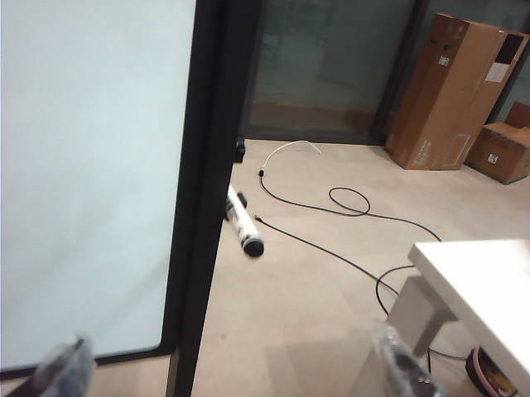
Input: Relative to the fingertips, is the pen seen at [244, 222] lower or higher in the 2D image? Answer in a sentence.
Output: In the 2D image, the pen seen at [244, 222] appears higher than the fingertips.
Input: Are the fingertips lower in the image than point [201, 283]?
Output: Yes.
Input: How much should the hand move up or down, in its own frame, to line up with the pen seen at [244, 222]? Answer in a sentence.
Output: The up/down move of the end effector in its own frame that lines it up with the pen seen at [244, 222] is 0.080 m down.
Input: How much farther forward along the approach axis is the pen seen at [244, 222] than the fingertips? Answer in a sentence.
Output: The approach depth from the fingertips to the pen seen at [244, 222] is about 0.166 m.
